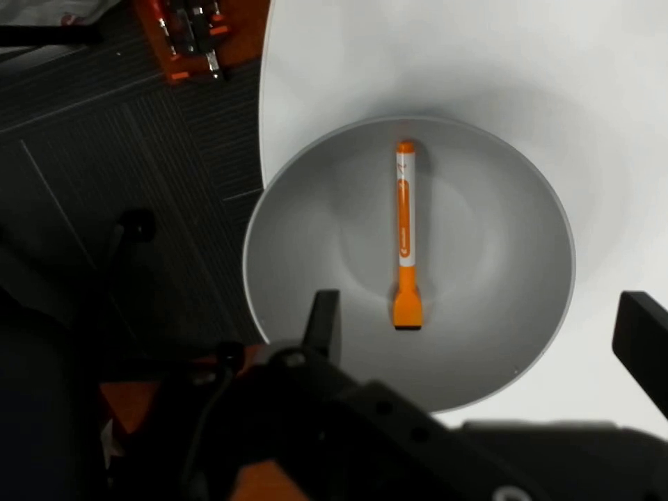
Query: Judge whether the orange marker at pixel column 406, row 223 lies more than 15 inches away from the camera. (Y/N)
Result: N.
Query: I'd like the distance from the camera to the light grey bowl at pixel column 509, row 264.
Result: 12.0 inches.
Query: Range to the spot at column 592, row 124?
Result: 11.0 inches.
